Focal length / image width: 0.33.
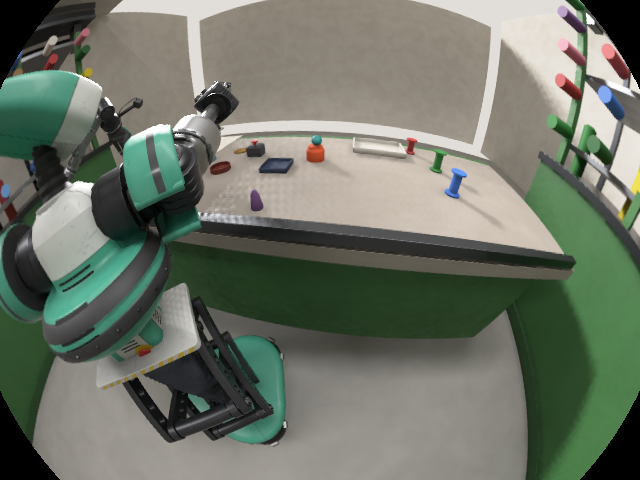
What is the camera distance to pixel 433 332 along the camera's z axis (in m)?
1.028

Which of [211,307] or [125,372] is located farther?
[211,307]

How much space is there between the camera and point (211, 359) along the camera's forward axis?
14.02 inches

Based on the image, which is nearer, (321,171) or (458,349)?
(321,171)

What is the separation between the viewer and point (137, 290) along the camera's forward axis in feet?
0.662

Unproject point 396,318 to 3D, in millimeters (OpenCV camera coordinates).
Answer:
(375, 385, 951)

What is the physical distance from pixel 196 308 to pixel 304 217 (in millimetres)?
435

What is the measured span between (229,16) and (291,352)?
805.5cm

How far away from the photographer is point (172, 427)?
0.271m

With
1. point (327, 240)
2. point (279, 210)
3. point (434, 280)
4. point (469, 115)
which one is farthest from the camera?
point (469, 115)

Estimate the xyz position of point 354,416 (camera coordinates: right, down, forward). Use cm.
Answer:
(17.9, 91.8, 83.2)

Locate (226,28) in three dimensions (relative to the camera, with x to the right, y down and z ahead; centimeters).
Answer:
(-281.0, -635.7, 367.4)

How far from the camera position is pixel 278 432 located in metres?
0.655

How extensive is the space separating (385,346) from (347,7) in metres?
7.051

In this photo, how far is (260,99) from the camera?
17.609 feet

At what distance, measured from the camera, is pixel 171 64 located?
3.268 m

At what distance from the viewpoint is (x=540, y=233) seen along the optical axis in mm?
604

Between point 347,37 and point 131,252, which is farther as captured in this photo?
point 347,37

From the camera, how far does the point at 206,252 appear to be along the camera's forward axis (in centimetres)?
83.1

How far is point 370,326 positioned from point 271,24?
23.570 ft

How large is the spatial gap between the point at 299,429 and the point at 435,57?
736.5cm

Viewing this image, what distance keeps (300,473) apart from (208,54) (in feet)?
28.382

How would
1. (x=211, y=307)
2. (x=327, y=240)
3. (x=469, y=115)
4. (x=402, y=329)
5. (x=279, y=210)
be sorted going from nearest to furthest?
(x=327, y=240)
(x=279, y=210)
(x=402, y=329)
(x=211, y=307)
(x=469, y=115)
